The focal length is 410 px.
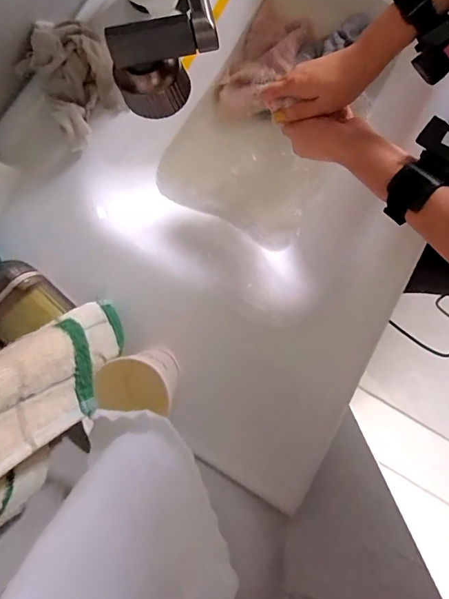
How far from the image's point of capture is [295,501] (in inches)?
17.74

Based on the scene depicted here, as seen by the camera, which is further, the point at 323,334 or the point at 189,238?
the point at 189,238

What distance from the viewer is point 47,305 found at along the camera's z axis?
17.80 inches

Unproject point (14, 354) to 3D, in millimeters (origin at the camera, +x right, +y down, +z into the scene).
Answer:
(-117, 23, 277)

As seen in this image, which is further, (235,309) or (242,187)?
(242,187)

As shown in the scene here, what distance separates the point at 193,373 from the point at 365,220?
24.6cm

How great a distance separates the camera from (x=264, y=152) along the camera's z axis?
0.534m

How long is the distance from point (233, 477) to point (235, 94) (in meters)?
0.441

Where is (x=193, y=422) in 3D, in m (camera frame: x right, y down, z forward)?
(-0.023, 0.108, 0.468)

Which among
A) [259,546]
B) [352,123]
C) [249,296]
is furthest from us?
[249,296]

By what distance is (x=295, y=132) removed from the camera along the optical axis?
1.321 ft

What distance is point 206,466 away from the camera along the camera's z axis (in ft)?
1.508

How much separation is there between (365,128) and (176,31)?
0.216 metres

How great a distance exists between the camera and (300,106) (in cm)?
38.5

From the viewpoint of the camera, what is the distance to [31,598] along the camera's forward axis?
218mm

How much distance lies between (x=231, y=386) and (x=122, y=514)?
216mm

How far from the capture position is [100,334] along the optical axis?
0.435 meters

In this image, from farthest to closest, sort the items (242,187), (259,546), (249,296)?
(242,187), (249,296), (259,546)

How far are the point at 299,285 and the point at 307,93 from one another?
214 millimetres

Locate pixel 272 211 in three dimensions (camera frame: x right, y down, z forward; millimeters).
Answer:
(67, -124, 543)

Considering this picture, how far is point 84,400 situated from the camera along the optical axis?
31.6cm

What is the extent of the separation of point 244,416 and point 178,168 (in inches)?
12.33

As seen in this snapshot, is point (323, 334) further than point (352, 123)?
Yes
